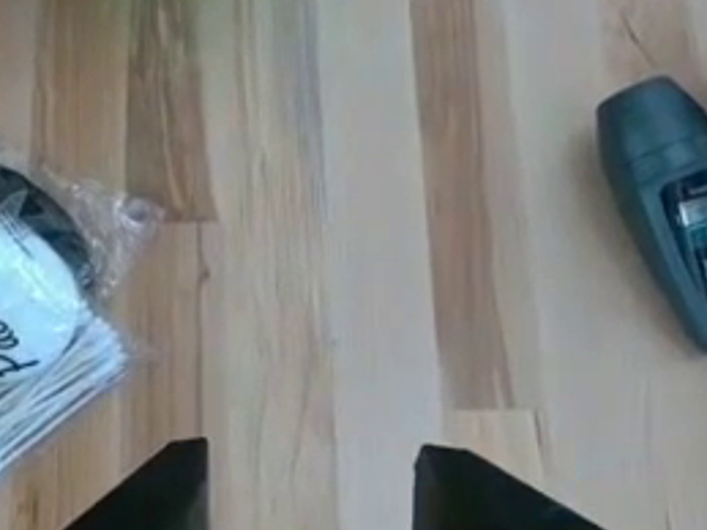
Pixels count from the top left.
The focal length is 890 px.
Question: Report the depth value at point (440, 140). A rough figure will do. Answer in a sentence.
Answer: Along the camera's viewing axis, point (440, 140) is 16 inches out.

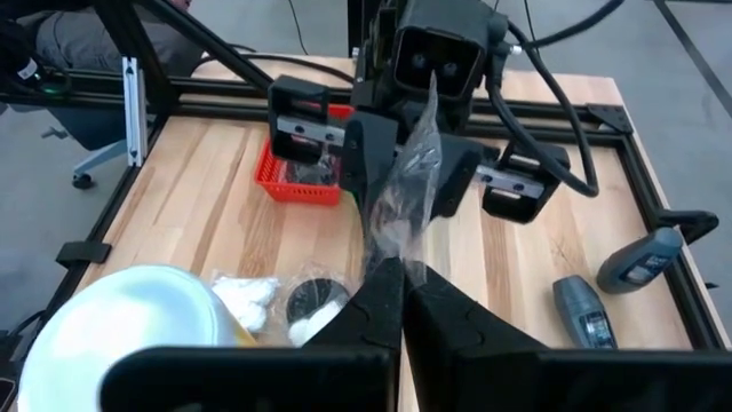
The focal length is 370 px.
Question: Report the depth value at point (603, 338). A rough figure will do. Answer in a sentence.
Answer: Along the camera's viewing axis, point (603, 338) is 15 inches out.

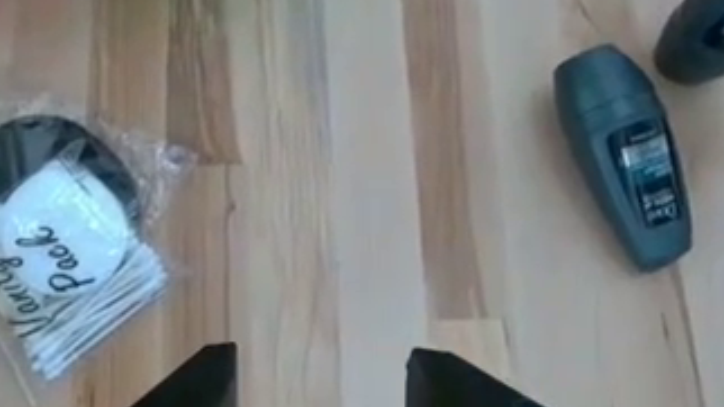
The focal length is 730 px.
Question: Report the depth value at point (637, 358). A rough figure will do. Answer in a sentence.
Answer: Along the camera's viewing axis, point (637, 358) is 15 inches out.

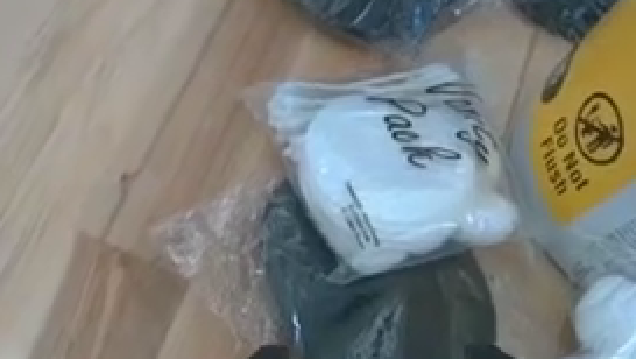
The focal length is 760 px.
Question: Report the depth value at point (143, 334). A rough figure will do. Answer in a sentence.
Answer: Along the camera's viewing axis, point (143, 334) is 9 inches out.

